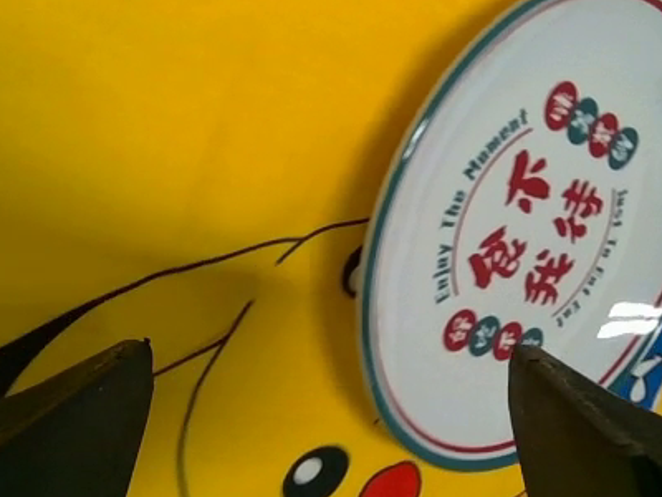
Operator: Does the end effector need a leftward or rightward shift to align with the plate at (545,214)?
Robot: Should be right.
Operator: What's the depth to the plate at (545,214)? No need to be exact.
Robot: Around 265 mm.
